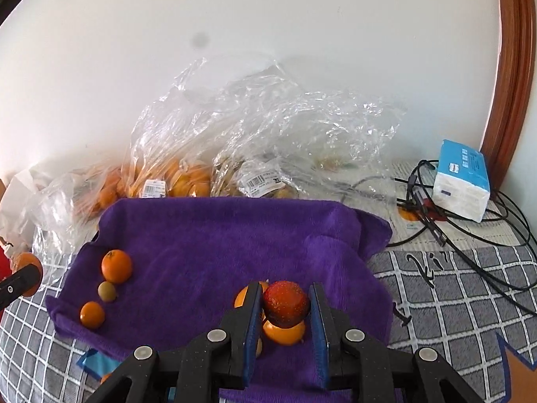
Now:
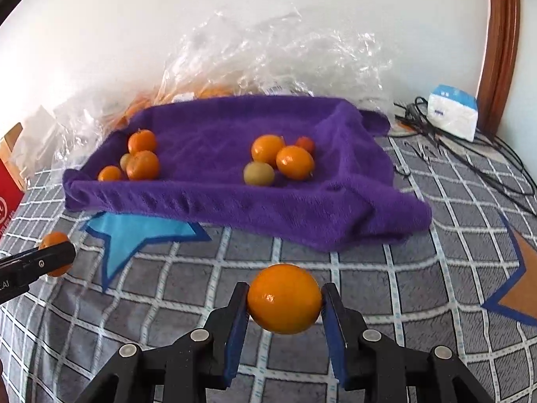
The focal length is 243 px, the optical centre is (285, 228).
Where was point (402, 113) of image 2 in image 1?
[403, 193]
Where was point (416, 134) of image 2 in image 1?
[420, 231]
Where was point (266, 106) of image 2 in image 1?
[247, 211]
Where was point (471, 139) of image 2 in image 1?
[479, 220]
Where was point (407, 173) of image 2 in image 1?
[407, 317]
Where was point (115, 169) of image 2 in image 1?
[96, 306]
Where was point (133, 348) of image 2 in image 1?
on the gripper
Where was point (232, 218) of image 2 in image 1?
[225, 398]
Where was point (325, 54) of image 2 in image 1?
[314, 124]
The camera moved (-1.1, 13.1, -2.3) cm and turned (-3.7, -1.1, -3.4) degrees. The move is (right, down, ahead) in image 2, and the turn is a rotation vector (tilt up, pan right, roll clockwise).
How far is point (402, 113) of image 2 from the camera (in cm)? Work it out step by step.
Match in image 1: (403, 193)
Lens distortion: too large to triangulate
Estimated depth ≈ 34.5 cm
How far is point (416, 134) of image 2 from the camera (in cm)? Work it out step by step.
Match in image 1: (420, 231)
Lens distortion: too large to triangulate
Estimated depth ≈ 29.1 cm
